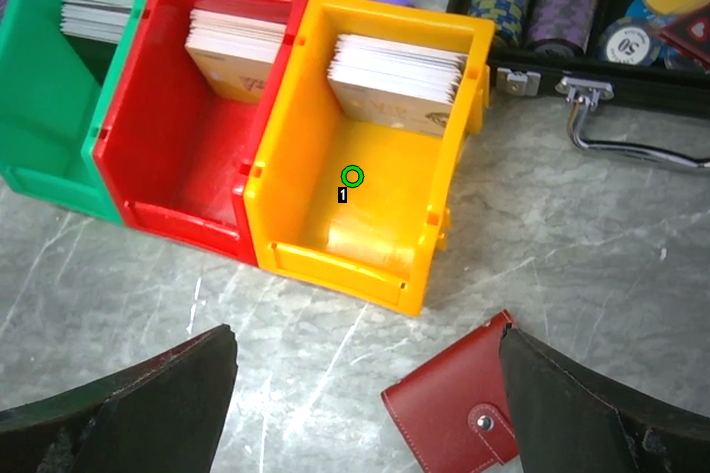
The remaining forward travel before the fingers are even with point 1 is 205 mm.
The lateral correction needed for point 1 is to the left.
